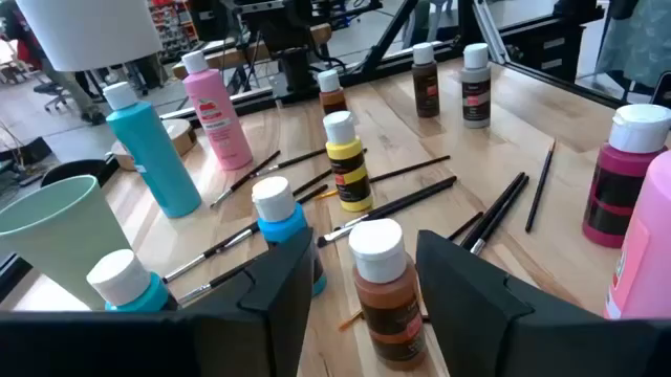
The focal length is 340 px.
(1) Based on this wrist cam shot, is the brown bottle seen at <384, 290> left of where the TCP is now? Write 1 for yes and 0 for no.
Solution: 0
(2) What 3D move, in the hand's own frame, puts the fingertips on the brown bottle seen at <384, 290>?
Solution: right by 0.014 m, down by 0.053 m, forward by 0.050 m
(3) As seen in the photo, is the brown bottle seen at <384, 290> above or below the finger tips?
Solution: below
